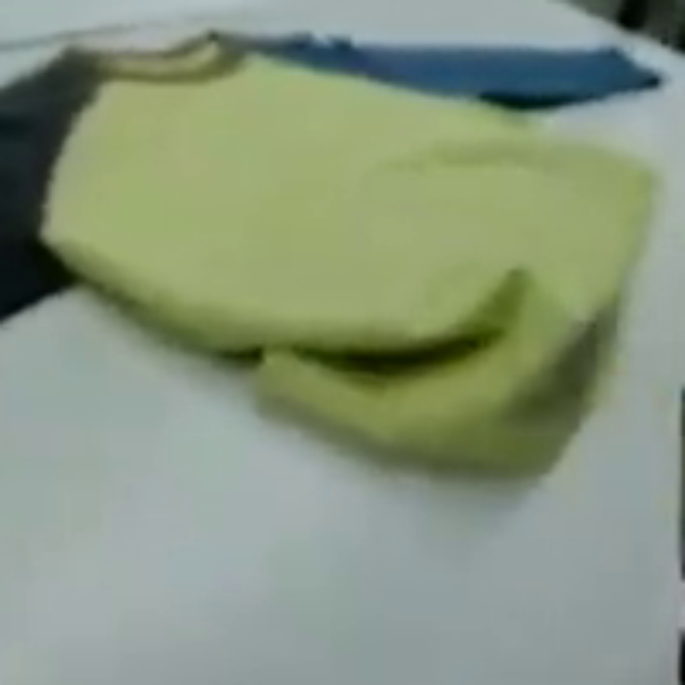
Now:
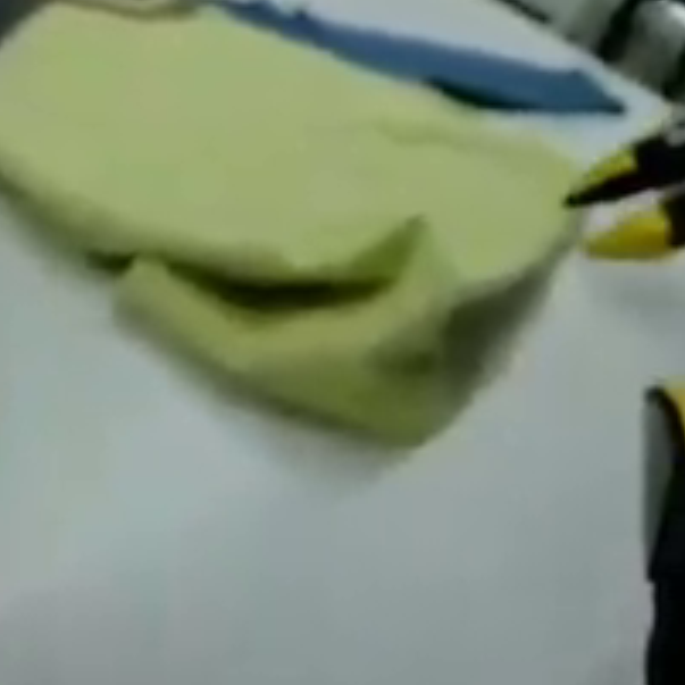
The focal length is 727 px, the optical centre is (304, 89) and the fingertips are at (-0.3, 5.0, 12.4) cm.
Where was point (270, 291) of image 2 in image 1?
[392, 356]
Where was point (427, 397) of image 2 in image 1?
[549, 429]
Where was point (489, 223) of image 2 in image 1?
[578, 252]
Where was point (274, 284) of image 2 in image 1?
[396, 350]
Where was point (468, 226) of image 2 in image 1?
[560, 259]
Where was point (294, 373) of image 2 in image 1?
[437, 434]
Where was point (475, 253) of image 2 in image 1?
[576, 288]
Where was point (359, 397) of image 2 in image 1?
[496, 444]
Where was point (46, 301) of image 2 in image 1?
[188, 407]
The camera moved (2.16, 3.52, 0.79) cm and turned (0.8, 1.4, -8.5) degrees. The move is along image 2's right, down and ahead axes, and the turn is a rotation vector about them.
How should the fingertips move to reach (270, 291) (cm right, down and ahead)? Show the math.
In image 1: (392, 356)
Lens distortion: too large to triangulate
Depth by eye ≈ 23.5 cm
Right of the camera ≈ -1.2 cm
Down from the camera ≈ 6.7 cm
From the fingertips = (right, down, depth) - fingertips = (-1.2, 6.7, 23.5) - (-0.3, 5.0, 12.4) = (-0.9, 1.7, 11.1) cm
Would closing now pinch that exact spot? no
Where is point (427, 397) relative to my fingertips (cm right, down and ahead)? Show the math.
In image 1: (549, 429)
Lens distortion: too large to triangulate
Depth by eye ≈ 21.7 cm
Right of the camera ≈ 4.0 cm
Down from the camera ≈ 9.9 cm
From the fingertips = (right, down, depth) - fingertips = (4.0, 9.9, 21.7) - (-0.3, 5.0, 12.4) = (4.3, 4.9, 9.3) cm
Would closing now pinch that exact spot? no
